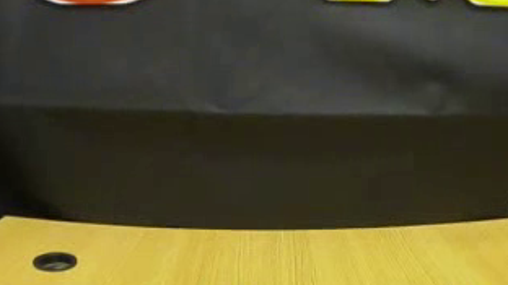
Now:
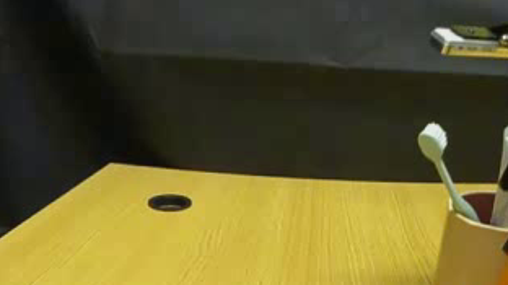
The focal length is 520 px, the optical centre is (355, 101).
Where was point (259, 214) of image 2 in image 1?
[147, 271]
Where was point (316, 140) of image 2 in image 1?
[206, 191]
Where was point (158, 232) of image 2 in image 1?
out of view
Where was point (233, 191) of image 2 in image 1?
[128, 244]
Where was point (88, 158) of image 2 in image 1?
out of view
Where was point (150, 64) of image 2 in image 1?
[30, 114]
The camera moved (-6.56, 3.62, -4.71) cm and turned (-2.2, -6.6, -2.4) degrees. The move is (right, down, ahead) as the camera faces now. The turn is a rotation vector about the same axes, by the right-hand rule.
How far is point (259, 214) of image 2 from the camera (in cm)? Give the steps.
Same point in image 1: (147, 271)
Lens distortion: too large to triangulate
Depth by eye ~ 55.3 cm
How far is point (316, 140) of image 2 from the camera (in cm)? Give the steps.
Same point in image 1: (206, 191)
Lens distortion: too large to triangulate
Depth by eye ~ 69.4 cm
